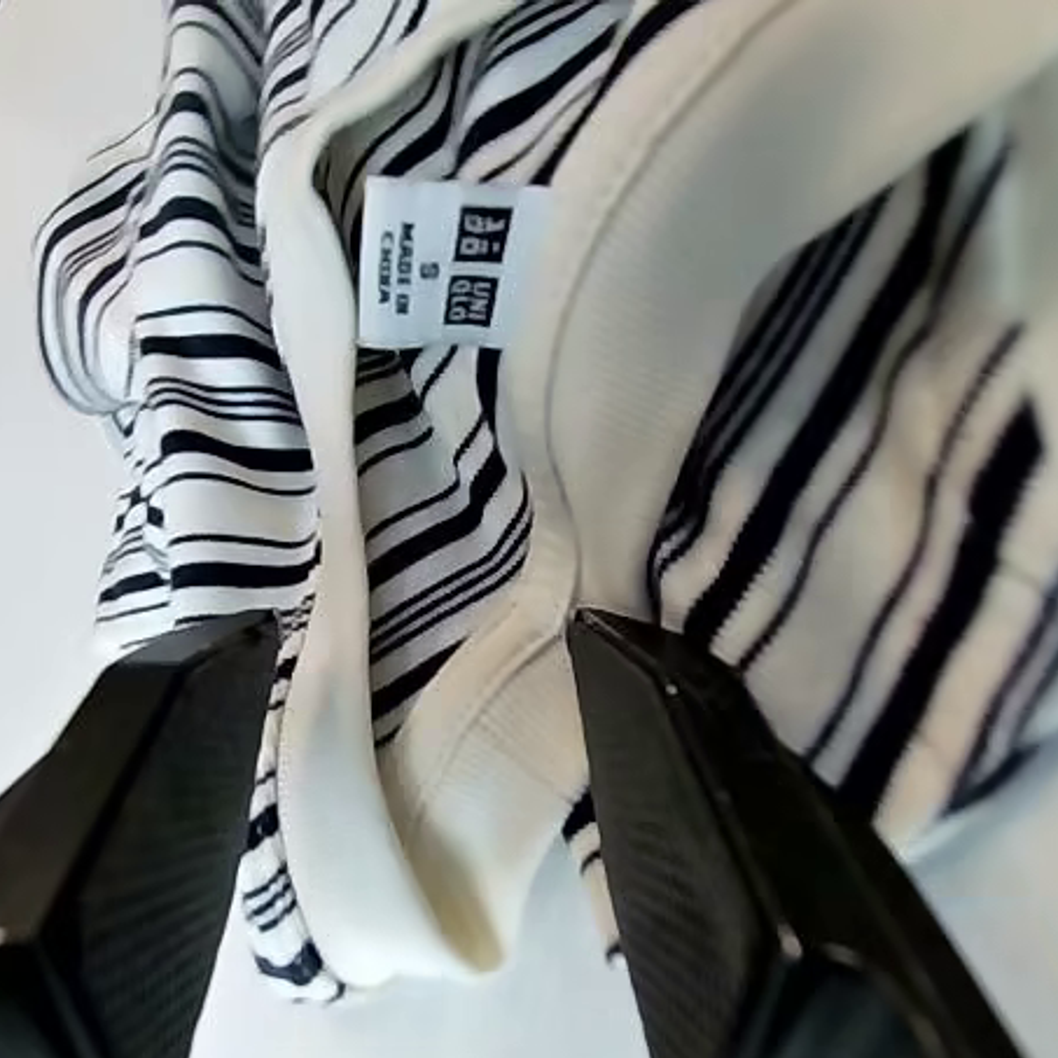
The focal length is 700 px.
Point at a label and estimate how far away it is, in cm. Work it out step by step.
Pixel: (444, 260)
Edge pixels: (444, 344), (455, 183)
Size in the image = sqrt((455 - 444)^2 + (344 - 183)^2) = 161 px
Actual size: about 2.4 cm
Distance = focal length * actual size / size in the image = 700 * 2.4 / 161 = 10.4 cm
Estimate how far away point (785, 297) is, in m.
0.088
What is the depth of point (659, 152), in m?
0.079
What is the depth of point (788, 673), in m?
0.092
